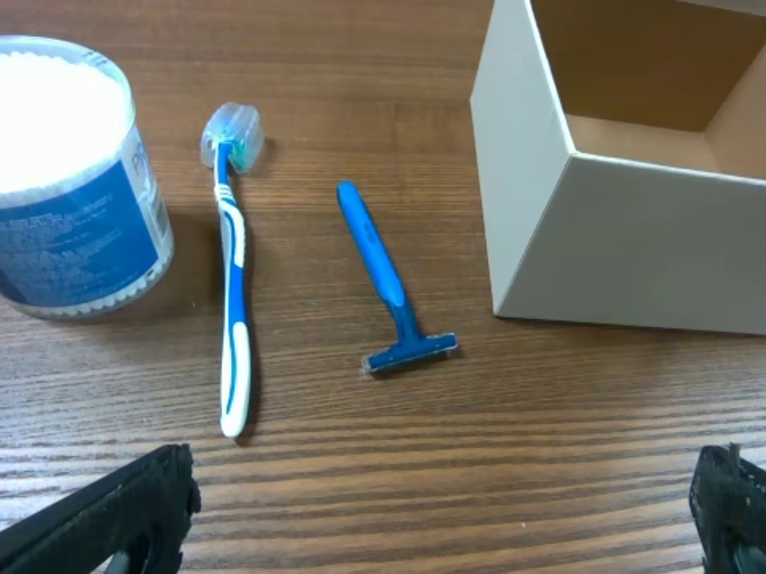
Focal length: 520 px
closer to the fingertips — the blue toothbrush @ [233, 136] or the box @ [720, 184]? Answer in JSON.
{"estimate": "box"}
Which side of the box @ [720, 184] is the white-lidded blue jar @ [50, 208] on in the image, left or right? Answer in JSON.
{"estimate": "left"}
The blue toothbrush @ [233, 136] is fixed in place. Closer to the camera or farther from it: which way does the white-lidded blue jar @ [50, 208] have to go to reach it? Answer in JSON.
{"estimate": "farther"}
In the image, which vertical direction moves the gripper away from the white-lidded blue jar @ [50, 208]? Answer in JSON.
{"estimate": "down"}
